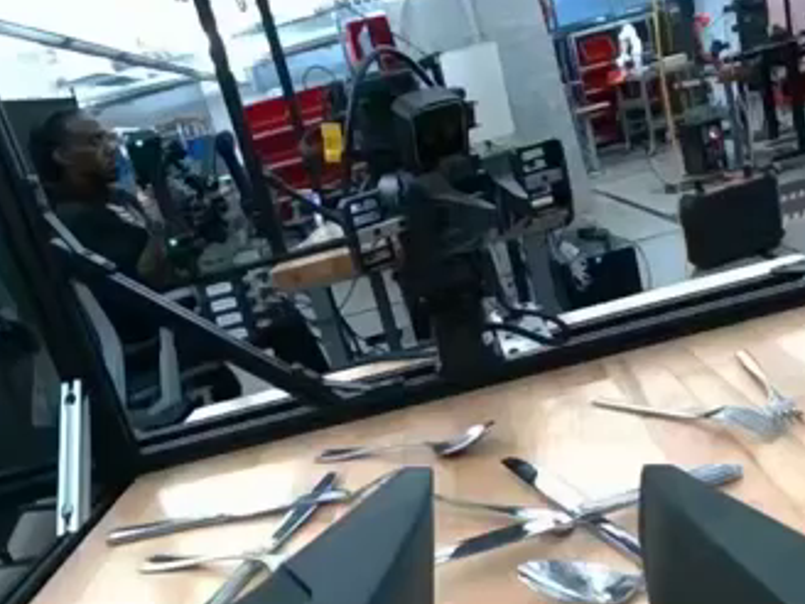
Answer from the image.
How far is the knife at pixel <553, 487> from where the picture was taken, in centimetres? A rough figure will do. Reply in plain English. It's roughly 53 centimeters from the lens.
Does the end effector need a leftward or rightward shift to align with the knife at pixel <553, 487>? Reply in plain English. For the knife at pixel <553, 487>, it's right.
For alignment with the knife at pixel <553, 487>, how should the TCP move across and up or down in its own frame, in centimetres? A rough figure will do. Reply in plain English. Shift 5 centimeters to the right and 20 centimeters down.
